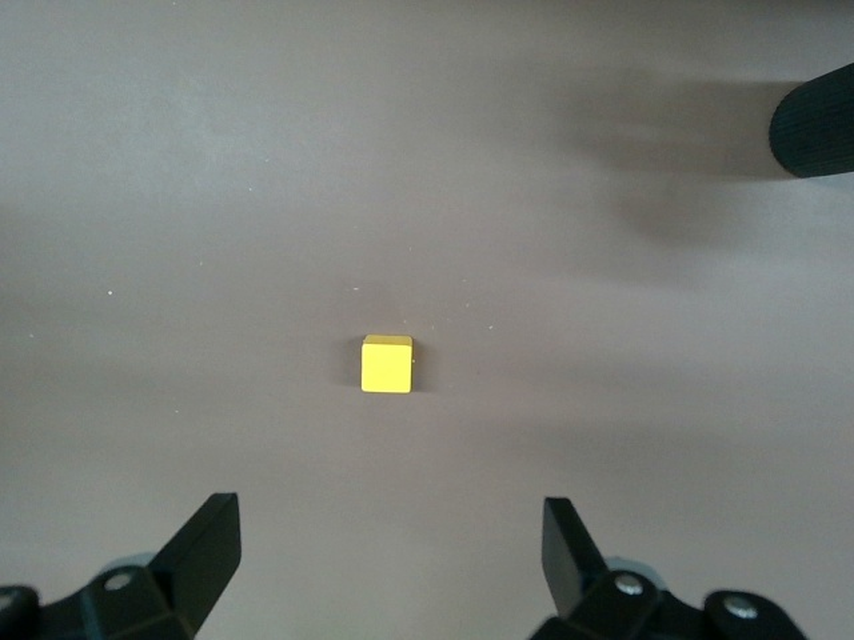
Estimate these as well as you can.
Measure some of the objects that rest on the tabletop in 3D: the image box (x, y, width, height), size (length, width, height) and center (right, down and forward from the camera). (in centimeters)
yellow cube: [362, 335, 50, 58]; [5.1, 5.0, 5.1]; [-4.0, 4.3, 54.4] cm

